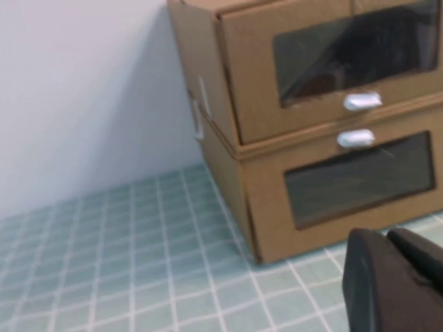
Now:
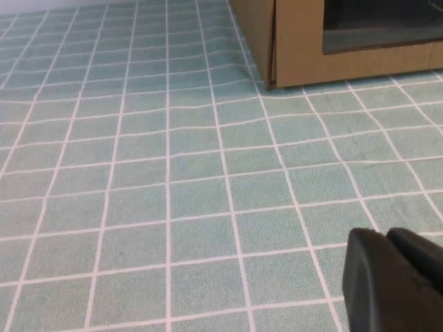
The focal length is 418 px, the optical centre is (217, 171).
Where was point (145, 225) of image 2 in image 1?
out of view
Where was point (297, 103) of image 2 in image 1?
[285, 276]
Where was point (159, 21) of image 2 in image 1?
[153, 202]
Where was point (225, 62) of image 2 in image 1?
[216, 239]
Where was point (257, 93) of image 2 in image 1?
[249, 270]
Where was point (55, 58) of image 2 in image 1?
[66, 257]
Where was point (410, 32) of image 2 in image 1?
[366, 200]
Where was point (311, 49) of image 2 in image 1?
[287, 229]
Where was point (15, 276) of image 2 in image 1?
out of view
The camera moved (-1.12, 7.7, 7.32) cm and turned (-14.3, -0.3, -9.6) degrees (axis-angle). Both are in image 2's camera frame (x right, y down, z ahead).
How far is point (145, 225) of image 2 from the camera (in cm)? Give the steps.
Match in image 1: out of view, so can't triangulate
Estimated depth ≈ 30.3 cm
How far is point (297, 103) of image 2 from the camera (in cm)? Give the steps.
Match in image 1: (285, 276)
Lens distortion: small
With the camera's turn undone = (285, 276) rotated by (14.3, 0.3, 9.6) degrees = (276, 180)
Disparity in y = 180 - 103 = 77 px
Pixels from centre = 180 - 171 = 9 px
Depth = (focal length × move down - pixels from centre × move ahead) / disparity = (418 × 7.7 - 9 × 7.32) / 77 = (3218.6 - 65.88) / 77 = 3152.72 / 77 = 40.9 cm
